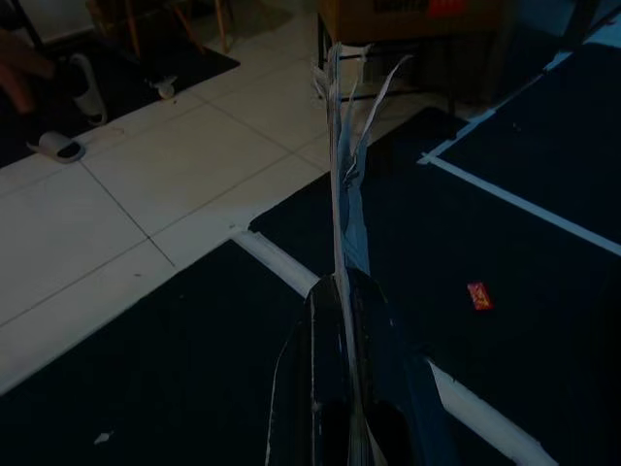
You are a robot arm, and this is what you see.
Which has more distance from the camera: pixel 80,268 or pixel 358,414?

pixel 80,268

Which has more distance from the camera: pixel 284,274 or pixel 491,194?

pixel 491,194

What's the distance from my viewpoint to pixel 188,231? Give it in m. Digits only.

1.093

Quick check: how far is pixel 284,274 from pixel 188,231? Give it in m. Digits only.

0.327

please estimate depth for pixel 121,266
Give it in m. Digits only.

1.024

